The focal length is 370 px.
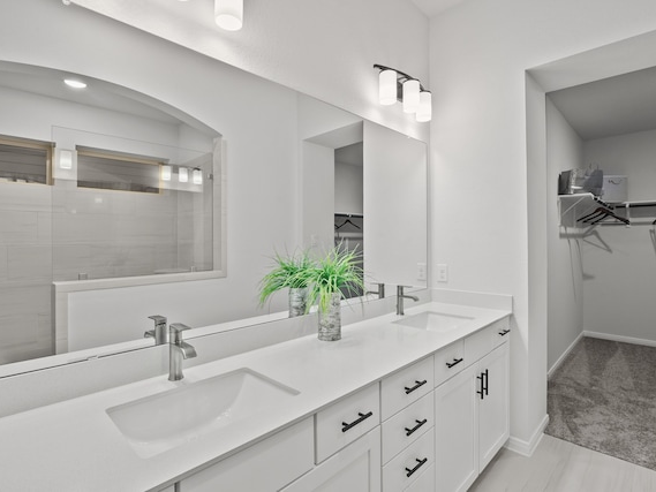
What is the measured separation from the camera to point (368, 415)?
116 cm

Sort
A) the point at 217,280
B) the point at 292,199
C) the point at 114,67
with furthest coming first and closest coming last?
the point at 292,199, the point at 217,280, the point at 114,67

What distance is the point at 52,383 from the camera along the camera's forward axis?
40.3 inches

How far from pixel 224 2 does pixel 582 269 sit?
505cm

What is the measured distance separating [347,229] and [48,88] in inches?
51.1

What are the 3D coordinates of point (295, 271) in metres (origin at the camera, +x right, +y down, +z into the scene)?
(-0.14, 0.11, 1.65)

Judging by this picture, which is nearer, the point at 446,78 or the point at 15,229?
the point at 15,229

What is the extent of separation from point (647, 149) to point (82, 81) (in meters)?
5.44

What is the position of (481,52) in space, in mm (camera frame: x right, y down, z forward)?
(979, -1236, 2340)

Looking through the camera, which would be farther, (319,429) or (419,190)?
(419,190)

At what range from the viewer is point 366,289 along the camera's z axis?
2.01 meters

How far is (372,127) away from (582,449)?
2327mm

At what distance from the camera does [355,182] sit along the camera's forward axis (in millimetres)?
1994

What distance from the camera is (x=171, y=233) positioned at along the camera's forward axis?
128cm

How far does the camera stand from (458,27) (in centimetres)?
245

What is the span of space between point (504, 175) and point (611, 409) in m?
1.99

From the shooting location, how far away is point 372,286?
6.86 ft

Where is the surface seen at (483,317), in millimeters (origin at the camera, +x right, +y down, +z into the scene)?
(879, 403, 2069)

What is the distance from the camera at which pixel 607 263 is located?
14.8 ft

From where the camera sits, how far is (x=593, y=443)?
2286 mm

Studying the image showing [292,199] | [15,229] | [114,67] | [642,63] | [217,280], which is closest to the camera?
[15,229]

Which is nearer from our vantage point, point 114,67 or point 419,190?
point 114,67

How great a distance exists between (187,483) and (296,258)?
1.02 metres
